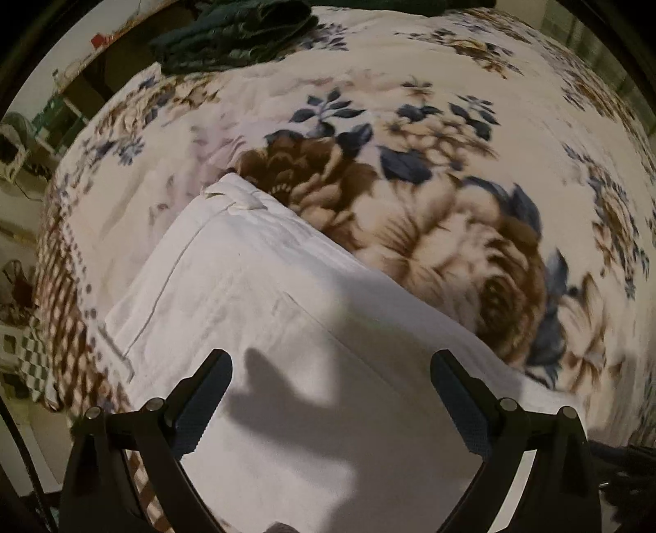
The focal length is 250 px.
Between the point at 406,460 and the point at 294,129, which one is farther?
the point at 294,129

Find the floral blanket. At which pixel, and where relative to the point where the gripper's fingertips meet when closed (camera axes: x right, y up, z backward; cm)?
(431, 135), offset (9.0, 15.9, -5.3)

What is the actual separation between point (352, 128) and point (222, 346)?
195 millimetres

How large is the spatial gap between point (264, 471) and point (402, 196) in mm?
196

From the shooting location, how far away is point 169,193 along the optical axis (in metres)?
0.191

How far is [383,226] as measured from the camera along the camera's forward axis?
0.164 metres

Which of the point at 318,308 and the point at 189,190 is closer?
the point at 318,308

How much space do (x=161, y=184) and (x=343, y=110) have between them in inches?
7.56

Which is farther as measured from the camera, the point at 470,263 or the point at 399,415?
the point at 470,263

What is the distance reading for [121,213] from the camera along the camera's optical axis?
0.644 feet

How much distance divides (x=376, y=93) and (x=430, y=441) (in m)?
0.295

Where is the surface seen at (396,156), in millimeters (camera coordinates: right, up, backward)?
(54, 96, -179)

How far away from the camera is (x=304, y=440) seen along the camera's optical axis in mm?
108

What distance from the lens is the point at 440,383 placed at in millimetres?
91

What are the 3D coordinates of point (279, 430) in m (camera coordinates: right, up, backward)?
(-0.026, -0.079, -0.110)

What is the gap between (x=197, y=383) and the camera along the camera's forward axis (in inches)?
3.11

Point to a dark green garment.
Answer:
(233,32)

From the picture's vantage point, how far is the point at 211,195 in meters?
0.146

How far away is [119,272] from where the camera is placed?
0.579 feet
